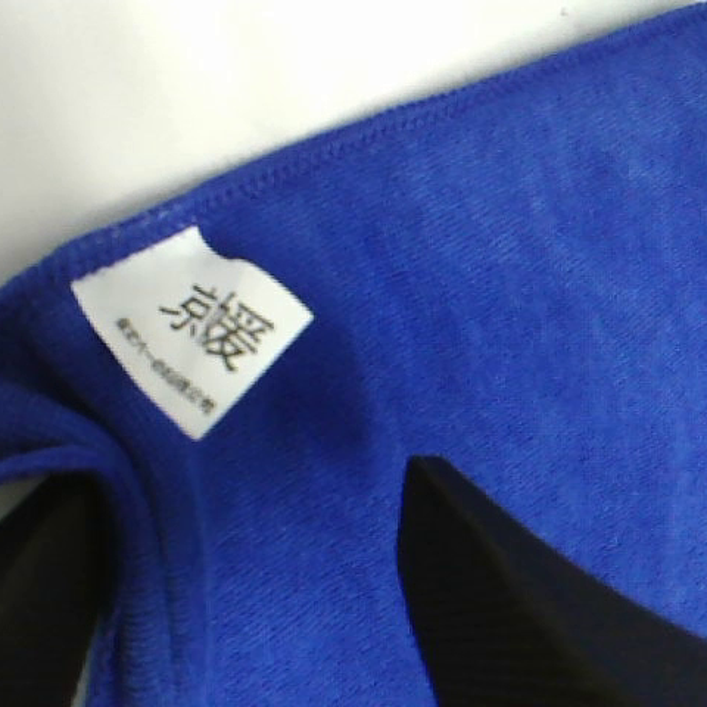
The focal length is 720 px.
Input: Where do I need to move, side to side and up and down, to be pointing at the white tag @ (193, 332)? A rough figure will do.
Output: left: 1 centimeter; up: 3 centimeters
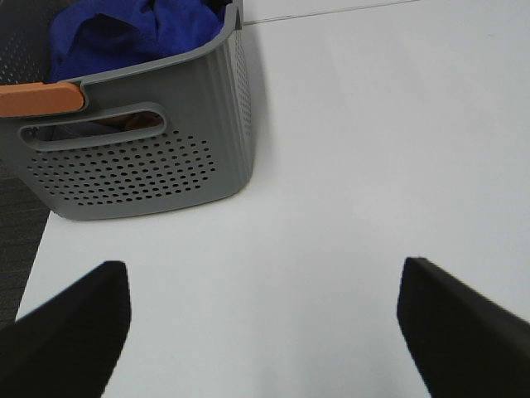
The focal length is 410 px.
Input: Where do I need to move, side to side and up and down, to be pointing at the royal-blue towel @ (125, 33)? A rough figure will do.
Output: left: 15 centimeters; up: 6 centimeters
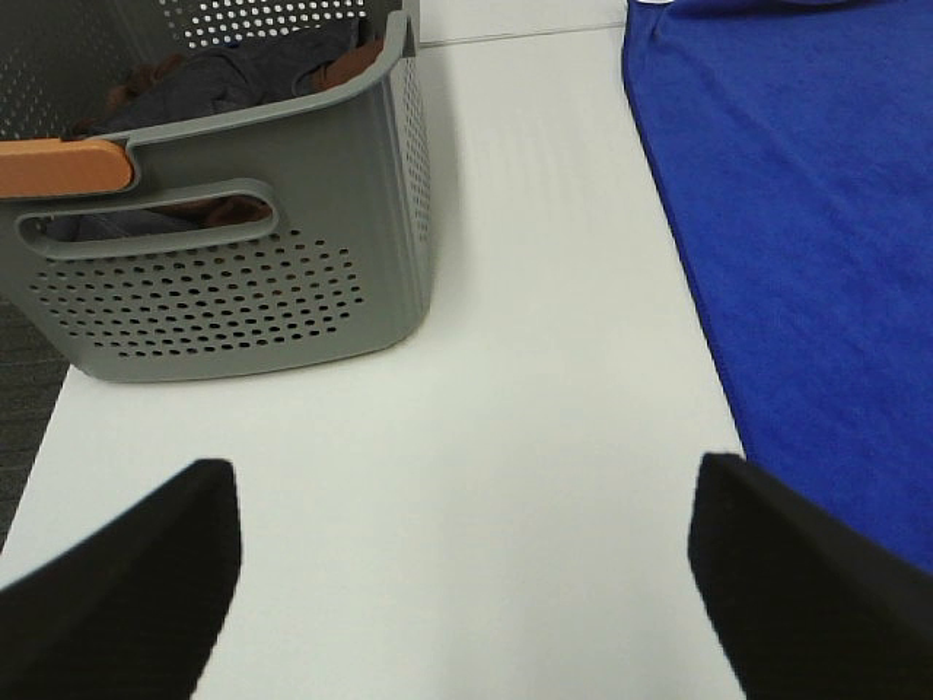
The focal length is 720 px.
Input: Where do I need to move, side to side and up and down, to be pointing at the orange handle @ (57, 166)? A rough figure will do.
Output: left: 17 centimeters; up: 2 centimeters
